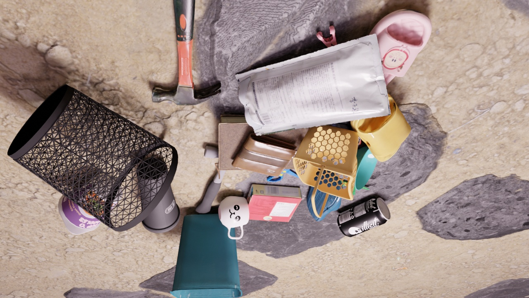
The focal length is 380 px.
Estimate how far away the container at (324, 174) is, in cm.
80.8
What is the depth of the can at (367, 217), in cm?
115.7
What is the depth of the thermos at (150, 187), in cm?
98.5
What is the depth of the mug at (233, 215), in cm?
107.4
